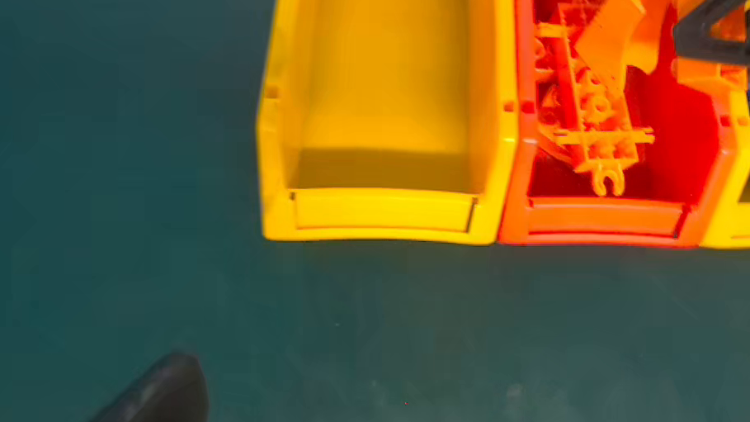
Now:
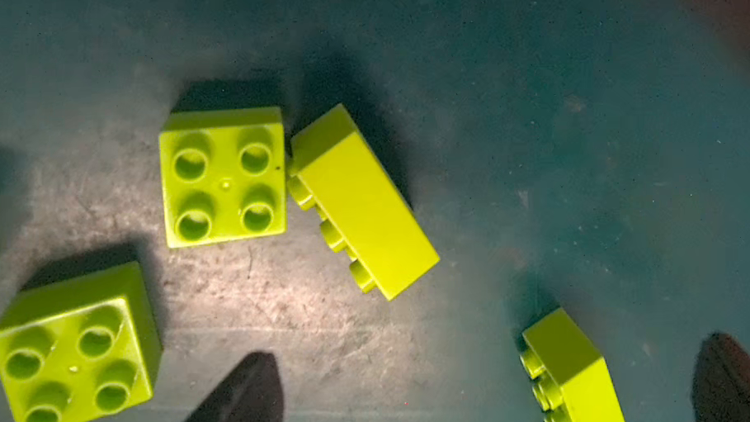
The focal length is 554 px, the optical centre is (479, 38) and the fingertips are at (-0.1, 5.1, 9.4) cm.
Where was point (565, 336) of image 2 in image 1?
out of view
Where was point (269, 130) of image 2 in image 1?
out of view
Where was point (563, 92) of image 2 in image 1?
[500, 389]
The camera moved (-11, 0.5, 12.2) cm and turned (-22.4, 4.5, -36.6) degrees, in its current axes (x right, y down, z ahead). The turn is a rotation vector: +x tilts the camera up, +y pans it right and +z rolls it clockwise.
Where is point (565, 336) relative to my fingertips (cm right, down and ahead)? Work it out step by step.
Same point in image 1: out of view, so can't triangulate
Depth by eye ≈ 21.1 cm
Right of the camera ≈ 3.3 cm
Down from the camera ≈ 10.5 cm
Offset = (right, down, depth) − fingertips = (3.3, 10.5, 21.1) − (-0.1, 5.1, 9.4) = (3.4, 5.4, 11.7) cm
Between the fingers? no
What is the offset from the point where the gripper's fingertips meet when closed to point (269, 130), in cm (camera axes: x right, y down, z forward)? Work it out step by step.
Same point in image 1: out of view, so can't triangulate
Depth by eye ≈ 15.8 cm
Right of the camera ≈ -6.0 cm
Down from the camera ≈ 2.4 cm
Offset = (right, down, depth) − fingertips = (-6.0, 2.4, 15.8) − (-0.1, 5.1, 9.4) = (-5.9, -2.7, 6.4) cm
Between the fingers? no
